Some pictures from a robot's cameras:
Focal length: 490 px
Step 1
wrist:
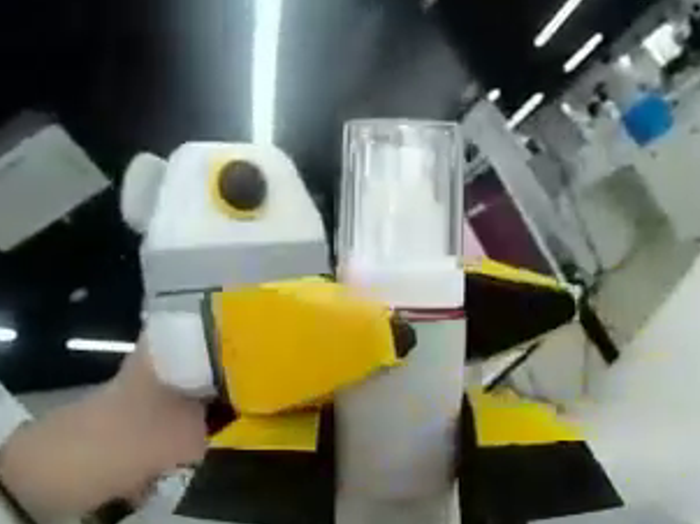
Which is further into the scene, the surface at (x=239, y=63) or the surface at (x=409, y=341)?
the surface at (x=239, y=63)
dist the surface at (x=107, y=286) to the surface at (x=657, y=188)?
15.5 feet
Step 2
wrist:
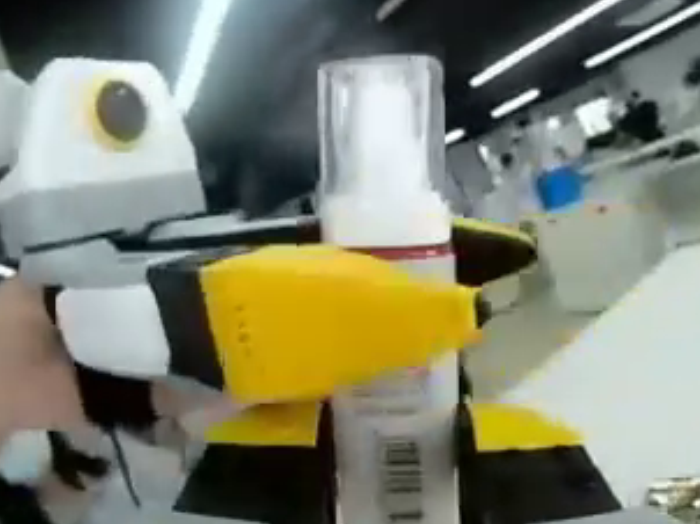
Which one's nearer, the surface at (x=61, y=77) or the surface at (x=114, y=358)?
the surface at (x=114, y=358)
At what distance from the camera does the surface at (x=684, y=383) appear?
1.7 feet
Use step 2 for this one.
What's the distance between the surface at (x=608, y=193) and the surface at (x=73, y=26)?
11.2 feet
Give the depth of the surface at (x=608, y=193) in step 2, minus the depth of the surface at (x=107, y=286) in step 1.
-5.8 feet
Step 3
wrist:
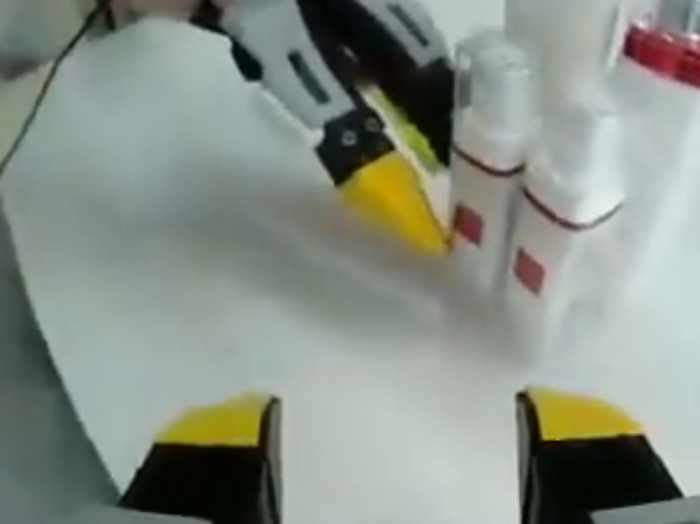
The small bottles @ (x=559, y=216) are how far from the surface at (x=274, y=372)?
0.4 feet
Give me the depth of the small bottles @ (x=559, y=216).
0.5 feet
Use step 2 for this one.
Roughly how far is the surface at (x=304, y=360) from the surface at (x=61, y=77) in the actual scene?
0.4 feet
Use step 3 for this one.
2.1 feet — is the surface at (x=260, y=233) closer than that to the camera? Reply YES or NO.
YES
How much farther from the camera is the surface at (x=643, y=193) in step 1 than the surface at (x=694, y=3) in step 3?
9.0 feet
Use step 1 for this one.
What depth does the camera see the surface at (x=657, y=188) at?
8.5 feet
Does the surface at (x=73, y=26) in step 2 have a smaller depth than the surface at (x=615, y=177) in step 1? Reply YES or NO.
YES
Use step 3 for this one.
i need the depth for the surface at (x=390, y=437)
0.6 feet
